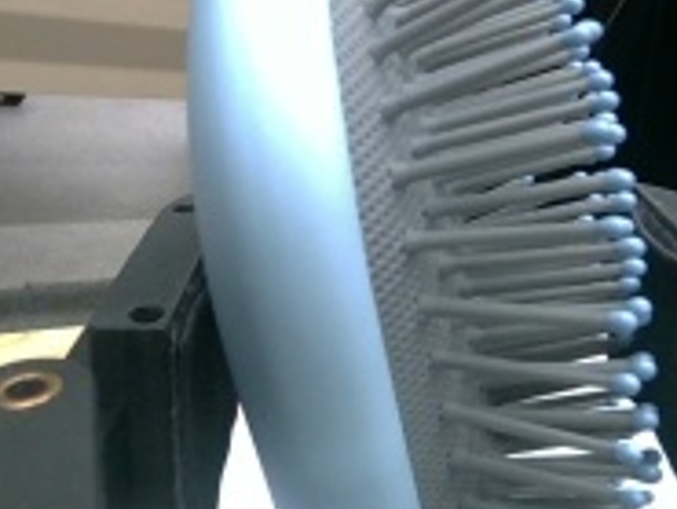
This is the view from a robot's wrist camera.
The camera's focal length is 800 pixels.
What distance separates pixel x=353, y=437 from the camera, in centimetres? 7
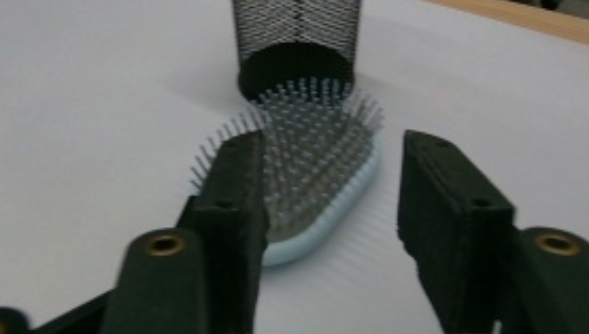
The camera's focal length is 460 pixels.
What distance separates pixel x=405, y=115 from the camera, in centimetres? 30
